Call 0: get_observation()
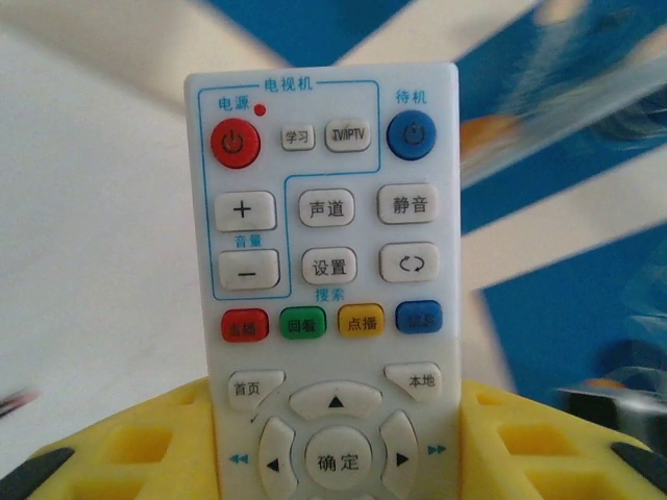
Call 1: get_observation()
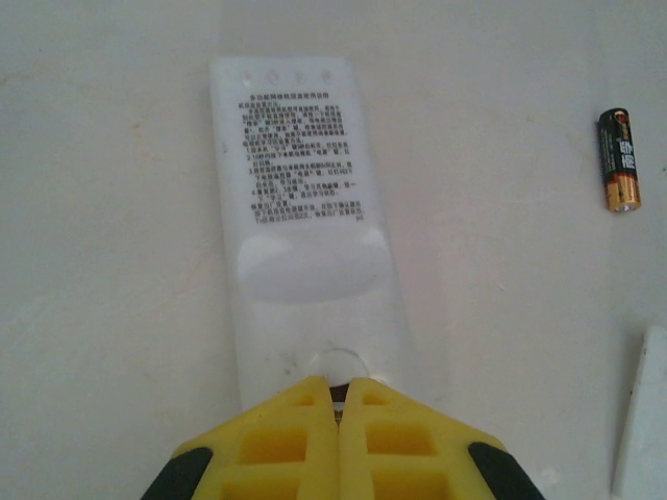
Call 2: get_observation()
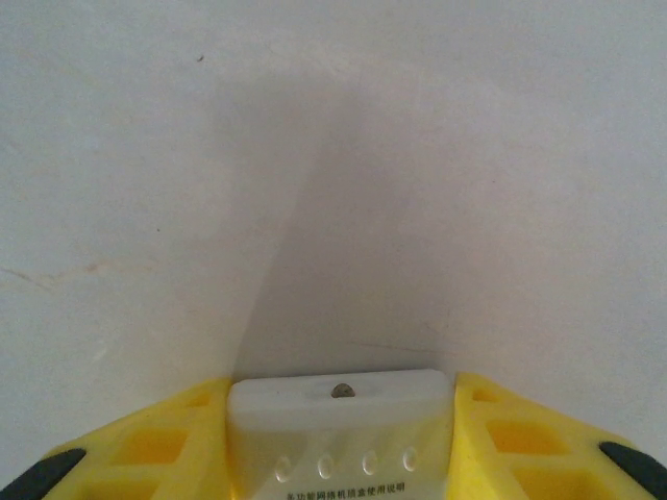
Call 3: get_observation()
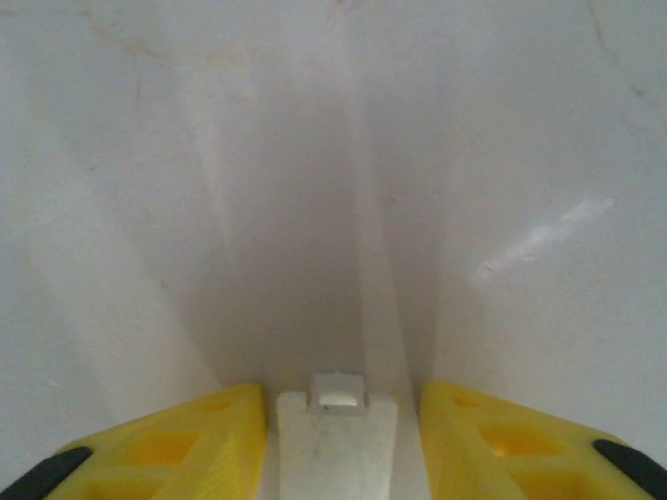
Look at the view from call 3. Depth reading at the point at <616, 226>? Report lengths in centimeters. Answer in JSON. {"result_cm": 8.3}
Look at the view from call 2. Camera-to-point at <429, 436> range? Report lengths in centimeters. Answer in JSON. {"result_cm": 6.7}
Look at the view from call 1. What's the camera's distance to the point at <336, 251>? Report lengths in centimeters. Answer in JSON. {"result_cm": 11.4}
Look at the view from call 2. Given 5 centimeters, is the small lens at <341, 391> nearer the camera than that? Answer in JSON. {"result": false}
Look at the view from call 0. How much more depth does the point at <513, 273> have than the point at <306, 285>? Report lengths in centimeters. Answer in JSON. {"result_cm": 67.4}
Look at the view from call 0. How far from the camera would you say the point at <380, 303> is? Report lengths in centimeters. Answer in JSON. {"result_cm": 7.3}
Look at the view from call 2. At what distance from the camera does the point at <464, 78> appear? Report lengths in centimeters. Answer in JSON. {"result_cm": 7.9}
